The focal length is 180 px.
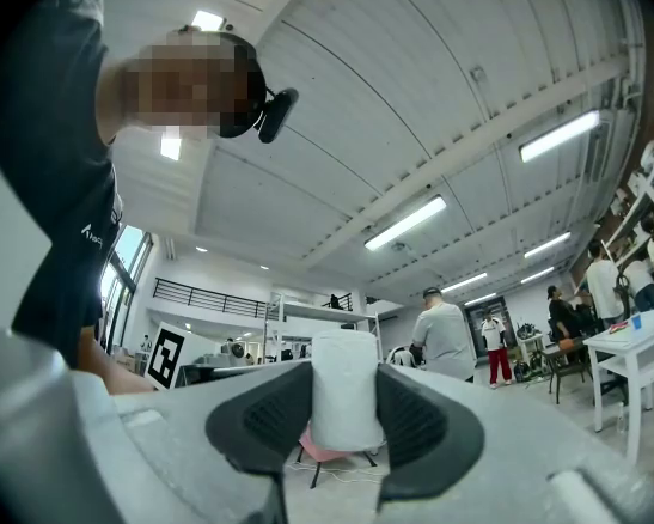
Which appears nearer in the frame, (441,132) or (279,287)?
(441,132)

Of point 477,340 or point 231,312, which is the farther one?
point 231,312

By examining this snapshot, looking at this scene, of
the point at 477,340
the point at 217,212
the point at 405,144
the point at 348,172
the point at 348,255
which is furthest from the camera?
the point at 477,340

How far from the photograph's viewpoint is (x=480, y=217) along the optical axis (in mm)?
2514

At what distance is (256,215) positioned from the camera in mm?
2601

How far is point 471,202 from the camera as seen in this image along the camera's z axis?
7.464 ft

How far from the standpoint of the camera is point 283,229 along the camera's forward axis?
2874 millimetres

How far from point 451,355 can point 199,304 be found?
8.94m

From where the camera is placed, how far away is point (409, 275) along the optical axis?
4.39m

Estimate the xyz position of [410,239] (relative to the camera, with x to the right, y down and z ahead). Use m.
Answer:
(1.567, -0.433, 3.175)

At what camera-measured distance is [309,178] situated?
6.868 feet

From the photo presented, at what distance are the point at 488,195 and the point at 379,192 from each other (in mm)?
1788

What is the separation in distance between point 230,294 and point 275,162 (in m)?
7.58

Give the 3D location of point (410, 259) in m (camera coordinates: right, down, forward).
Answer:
(1.853, -0.081, 3.749)

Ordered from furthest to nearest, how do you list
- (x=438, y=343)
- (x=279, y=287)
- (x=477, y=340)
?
1. (x=279, y=287)
2. (x=477, y=340)
3. (x=438, y=343)

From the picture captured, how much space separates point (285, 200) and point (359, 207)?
1025mm

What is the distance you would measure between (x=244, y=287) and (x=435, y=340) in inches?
337.03

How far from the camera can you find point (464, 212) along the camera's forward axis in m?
2.46

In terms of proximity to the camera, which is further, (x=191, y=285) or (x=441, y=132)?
(x=191, y=285)

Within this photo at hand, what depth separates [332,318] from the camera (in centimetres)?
343.5

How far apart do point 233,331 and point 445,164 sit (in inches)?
404.93

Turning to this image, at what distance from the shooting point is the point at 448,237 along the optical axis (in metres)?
3.06

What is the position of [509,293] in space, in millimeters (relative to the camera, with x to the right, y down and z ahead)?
(7212, 1156, 5027)
